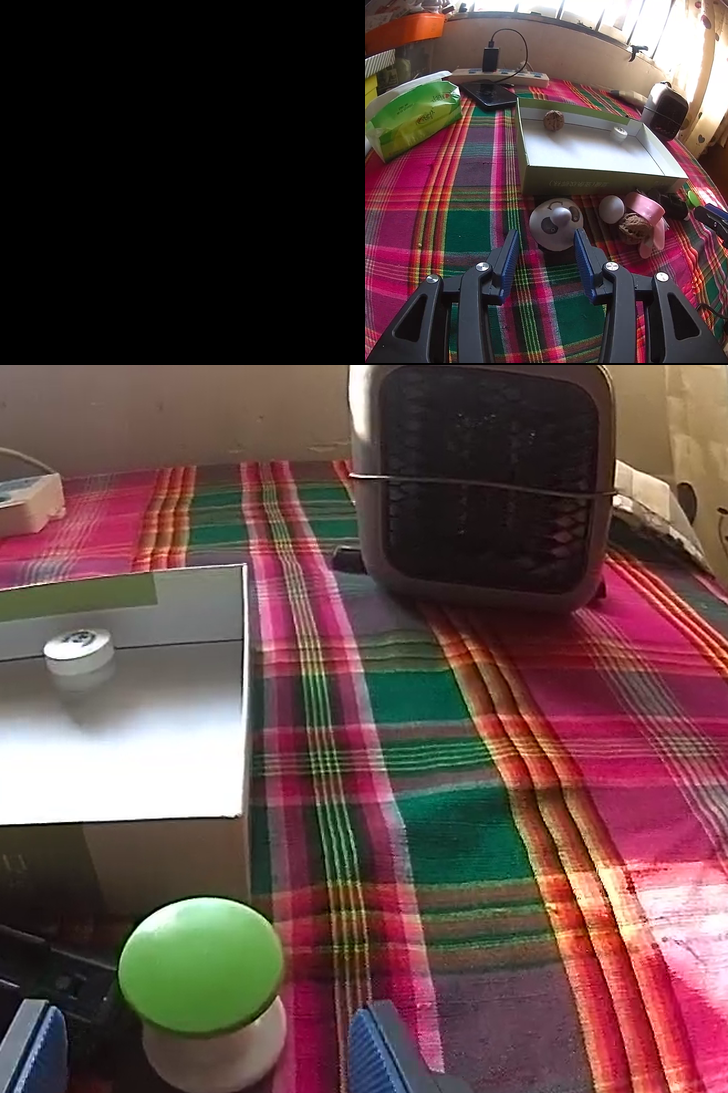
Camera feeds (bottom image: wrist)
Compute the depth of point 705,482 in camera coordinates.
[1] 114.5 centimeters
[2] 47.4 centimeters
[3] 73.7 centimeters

2

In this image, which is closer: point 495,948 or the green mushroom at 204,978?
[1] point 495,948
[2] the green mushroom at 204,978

2

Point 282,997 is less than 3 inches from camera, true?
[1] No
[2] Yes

1

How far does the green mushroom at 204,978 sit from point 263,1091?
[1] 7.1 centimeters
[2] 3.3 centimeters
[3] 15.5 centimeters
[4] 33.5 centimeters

2

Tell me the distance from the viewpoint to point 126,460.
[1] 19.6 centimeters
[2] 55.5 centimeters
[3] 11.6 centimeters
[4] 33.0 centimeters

2

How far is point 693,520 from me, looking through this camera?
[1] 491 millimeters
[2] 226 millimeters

1

